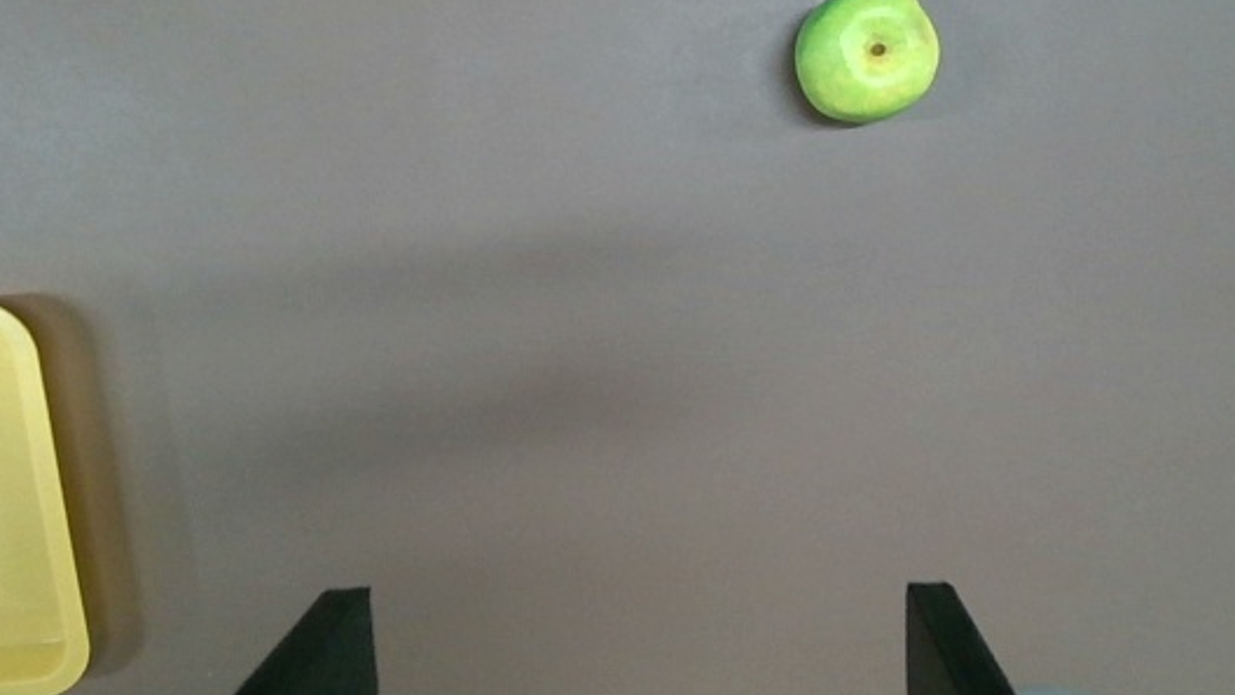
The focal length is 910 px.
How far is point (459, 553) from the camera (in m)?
0.612
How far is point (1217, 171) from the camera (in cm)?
59.5
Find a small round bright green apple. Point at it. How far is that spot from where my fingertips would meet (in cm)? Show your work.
Where the fingertips would meet: pixel (640, 602), depth ≈ 16.4 cm
Small round bright green apple: pixel (868, 45), depth ≈ 51.2 cm
Forward = object depth − fingertip depth = 51.2 − 16.4 = 34.8 cm
Right of the fingertips ≈ 10.6 cm
Down from the fingertips ≈ -18.8 cm
Distance = √(forward² + right² + down²) = √(34.8² + 10.6² + (-18.8)²) = 40.9 cm
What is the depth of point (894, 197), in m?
0.589
